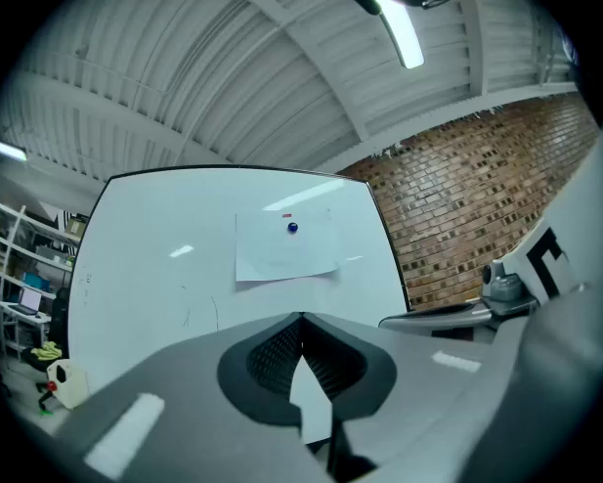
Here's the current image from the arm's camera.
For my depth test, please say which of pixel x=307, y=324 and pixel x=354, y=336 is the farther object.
pixel x=307, y=324

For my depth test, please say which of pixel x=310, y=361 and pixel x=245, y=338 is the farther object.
pixel x=310, y=361

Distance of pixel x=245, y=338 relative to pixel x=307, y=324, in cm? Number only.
4.3

